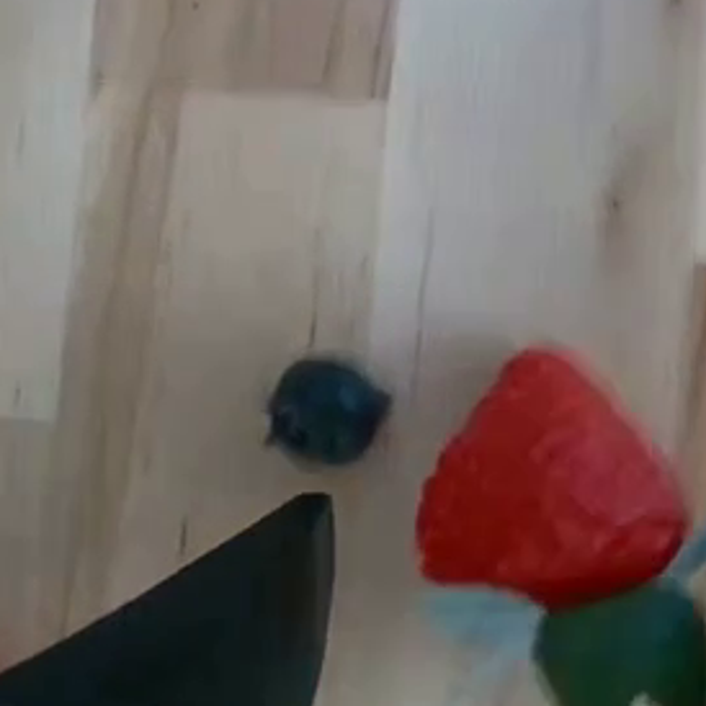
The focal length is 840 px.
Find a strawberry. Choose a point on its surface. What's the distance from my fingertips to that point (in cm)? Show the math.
Where the fingertips would meet: pixel (540, 528), depth ≈ 10.9 cm
Strawberry: pixel (552, 514), depth ≈ 8.8 cm
Forward = object depth − fingertip depth = 8.8 − 10.9 = -2.1 cm
Right of the fingertips ≈ -0.1 cm
Down from the fingertips ≈ -0.5 cm
Straight-line distance = √(forward² + right² + down²) = √((-2.1)² + (-0.1)² + (-0.5)²) = 2.2 cm
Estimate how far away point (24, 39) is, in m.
0.121
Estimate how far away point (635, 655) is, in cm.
8.6
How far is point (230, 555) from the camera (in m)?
0.085
